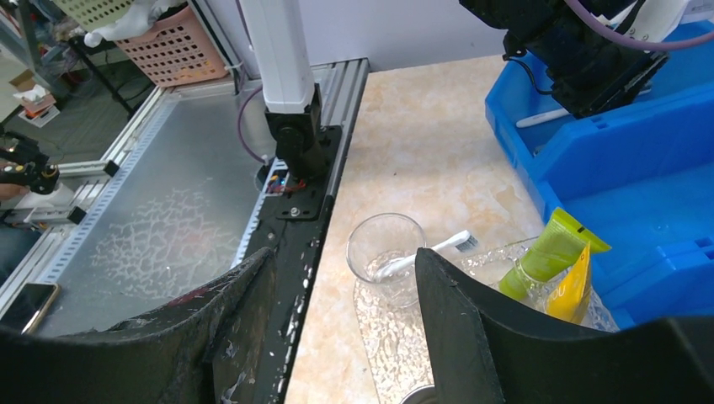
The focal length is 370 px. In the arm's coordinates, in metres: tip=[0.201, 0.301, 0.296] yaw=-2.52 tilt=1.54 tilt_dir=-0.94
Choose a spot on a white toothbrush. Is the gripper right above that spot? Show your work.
White toothbrush: pixel (462, 240)
Going straight down, the gripper lands at: (420, 395)
Gap right in the picture ≈ 0.058 m
Gap up in the picture ≈ 0.079 m
Picture right, in the arm's axes = (cos(yaw), sin(yaw)) = (cos(-2.52), sin(-2.52)) = (-0.813, -0.582)
Picture up, in the arm's axes = (-sin(yaw), cos(yaw)) = (0.582, -0.813)
Move = gap right * picture right + gap up * picture up = 0.058 * (-0.813, -0.582) + 0.079 * (0.582, -0.813) = (-0.001, -0.098) m
Target = tip + move = (0.201, 0.301) + (-0.001, -0.098) = (0.200, 0.203) m
Distance to move = sqrt((-0.001)^2 + (-0.098)^2) = 0.098 m
Lined up (within 0.02 m)? 0.098 >= 0.02, so no
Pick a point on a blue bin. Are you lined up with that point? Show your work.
Blue bin: pixel (618, 166)
Going straight down, the gripper lands at: (420, 395)
Gap right in the picture ≈ 0.251 m
Gap up in the picture ≈ 0.209 m
Picture right, in the arm's axes = (cos(yaw), sin(yaw)) = (cos(-2.52), sin(-2.52)) = (-0.813, -0.582)
Picture up, in the arm's axes = (-sin(yaw), cos(yaw)) = (0.582, -0.813)
Move = gap right * picture right + gap up * picture up = 0.251 * (-0.813, -0.582) + 0.209 * (0.582, -0.813) = (-0.082, -0.316) m
Target = tip + move = (0.201, 0.301) + (-0.082, -0.316) = (0.119, -0.015) m
Distance to move = sqrt((-0.082)^2 + (-0.316)^2) = 0.326 m
Lined up (within 0.02 m)? 0.326 >= 0.02, so no
